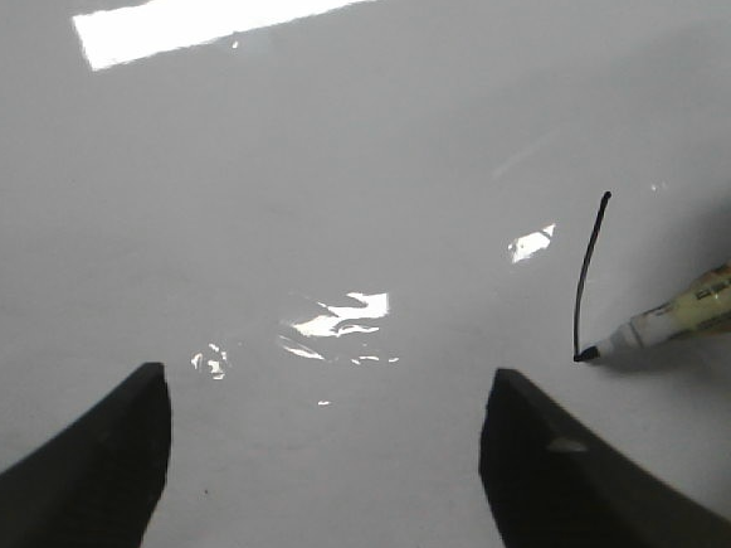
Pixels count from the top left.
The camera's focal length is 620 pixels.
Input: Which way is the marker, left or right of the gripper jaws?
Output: Right
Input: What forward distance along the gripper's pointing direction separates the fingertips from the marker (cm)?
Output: About 14.1 cm
